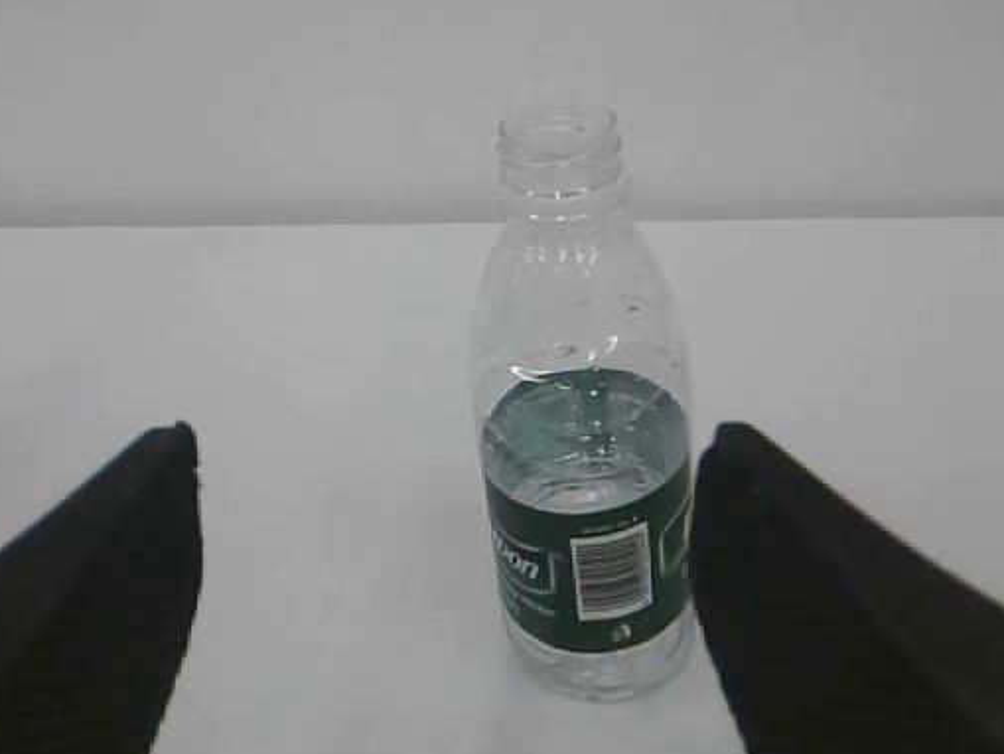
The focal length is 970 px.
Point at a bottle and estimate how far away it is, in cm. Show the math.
Position in the image: (576, 344)
Edge pixels: (474, 404), (689, 399)
Size in pixels = √((689 - 474)² + (404 - 399)²) = 215 px
Real size ≈ 5.7 cm
Distance = focal length × real size / size in pixels = 970 × 5.7 / 215 = 25.7 cm
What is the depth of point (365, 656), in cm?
31.1
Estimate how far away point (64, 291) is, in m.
0.562
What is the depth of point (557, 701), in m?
0.287
